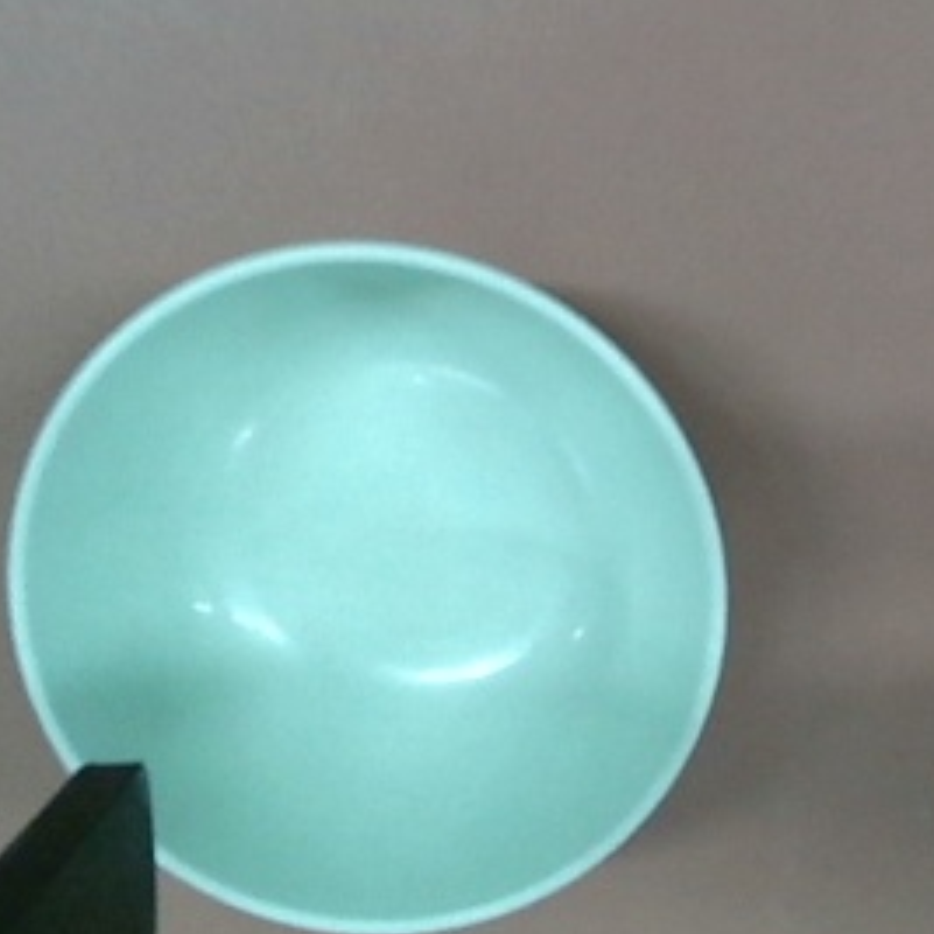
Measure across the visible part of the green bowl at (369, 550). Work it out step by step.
Actual size ≈ 13.7 cm
Edges: (12, 589), (722, 589)
Size in pixels = 722 - 12 = 710 px
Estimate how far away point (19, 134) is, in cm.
29.7
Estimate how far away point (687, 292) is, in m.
0.300
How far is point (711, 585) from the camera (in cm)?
25.3
